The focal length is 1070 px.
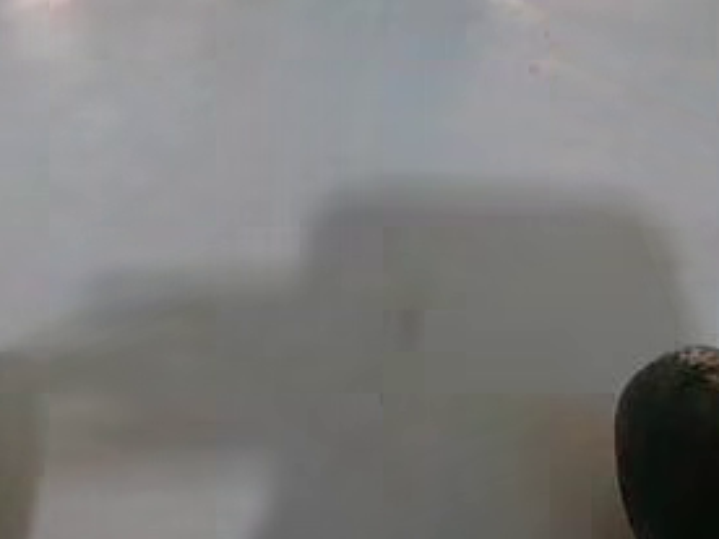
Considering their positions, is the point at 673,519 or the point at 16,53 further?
the point at 16,53

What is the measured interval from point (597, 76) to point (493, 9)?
27 mm

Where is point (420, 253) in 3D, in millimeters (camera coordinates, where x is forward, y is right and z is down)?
(147, 8, -2)

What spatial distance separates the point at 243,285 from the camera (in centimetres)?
13.8

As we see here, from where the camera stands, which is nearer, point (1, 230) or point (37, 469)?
point (37, 469)

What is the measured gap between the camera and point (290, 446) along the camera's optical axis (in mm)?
118

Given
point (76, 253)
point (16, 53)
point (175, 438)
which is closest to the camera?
point (175, 438)

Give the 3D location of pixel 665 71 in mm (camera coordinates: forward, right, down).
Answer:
(195, 52, -34)

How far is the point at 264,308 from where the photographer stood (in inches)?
5.31

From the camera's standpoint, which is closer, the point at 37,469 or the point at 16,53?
the point at 37,469

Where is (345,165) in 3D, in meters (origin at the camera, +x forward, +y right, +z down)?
(0.161, -0.003, -0.015)

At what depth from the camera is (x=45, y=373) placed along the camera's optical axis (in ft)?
0.40

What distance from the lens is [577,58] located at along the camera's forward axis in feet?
0.64

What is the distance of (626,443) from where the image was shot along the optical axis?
0.332 ft

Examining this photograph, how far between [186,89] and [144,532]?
0.290 feet

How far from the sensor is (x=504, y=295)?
142mm

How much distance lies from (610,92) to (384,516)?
0.10 m

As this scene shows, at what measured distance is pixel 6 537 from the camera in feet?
0.34

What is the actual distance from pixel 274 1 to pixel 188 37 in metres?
0.02

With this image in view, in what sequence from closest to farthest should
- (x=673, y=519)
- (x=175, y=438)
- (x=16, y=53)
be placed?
(x=673, y=519) < (x=175, y=438) < (x=16, y=53)

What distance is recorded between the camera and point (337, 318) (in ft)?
0.44

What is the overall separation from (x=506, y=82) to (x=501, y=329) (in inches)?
2.49

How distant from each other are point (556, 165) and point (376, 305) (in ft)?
0.15
